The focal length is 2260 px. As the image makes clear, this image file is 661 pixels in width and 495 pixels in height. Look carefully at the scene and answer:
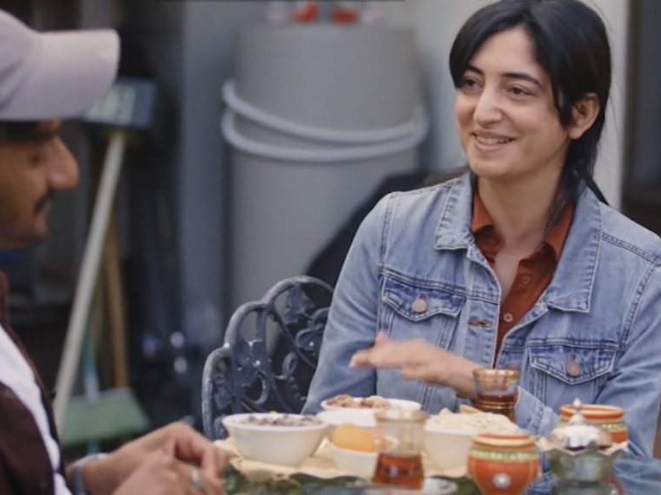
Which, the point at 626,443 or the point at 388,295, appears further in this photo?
the point at 388,295

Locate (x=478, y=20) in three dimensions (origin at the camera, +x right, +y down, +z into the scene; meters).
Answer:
(0.29, -0.45, 4.42)

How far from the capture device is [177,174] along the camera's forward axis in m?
8.80

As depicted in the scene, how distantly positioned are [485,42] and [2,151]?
1.80 meters

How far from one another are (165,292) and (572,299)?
4.61 meters

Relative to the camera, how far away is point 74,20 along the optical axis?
9029 millimetres

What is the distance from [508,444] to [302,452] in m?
0.40

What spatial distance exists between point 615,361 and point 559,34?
0.64 m

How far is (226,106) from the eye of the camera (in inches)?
337

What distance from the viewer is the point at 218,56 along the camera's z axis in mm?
8690

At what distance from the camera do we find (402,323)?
443cm

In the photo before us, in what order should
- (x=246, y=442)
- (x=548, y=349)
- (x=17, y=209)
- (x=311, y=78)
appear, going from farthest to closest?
1. (x=311, y=78)
2. (x=548, y=349)
3. (x=246, y=442)
4. (x=17, y=209)

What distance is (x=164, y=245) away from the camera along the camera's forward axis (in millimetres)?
8859

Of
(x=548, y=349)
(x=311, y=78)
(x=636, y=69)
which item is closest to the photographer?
(x=548, y=349)

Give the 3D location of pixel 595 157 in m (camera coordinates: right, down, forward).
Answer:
(0.55, -0.19, 4.67)

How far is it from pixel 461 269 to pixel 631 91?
7245 millimetres

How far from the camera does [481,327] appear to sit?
432 centimetres

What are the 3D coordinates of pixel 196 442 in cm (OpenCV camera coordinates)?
(-20, 29, 330)

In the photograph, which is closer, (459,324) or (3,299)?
(3,299)

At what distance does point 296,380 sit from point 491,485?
8.47ft

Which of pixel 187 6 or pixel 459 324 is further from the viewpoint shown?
pixel 187 6

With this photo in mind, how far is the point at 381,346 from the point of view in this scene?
383cm

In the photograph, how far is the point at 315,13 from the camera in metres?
8.30
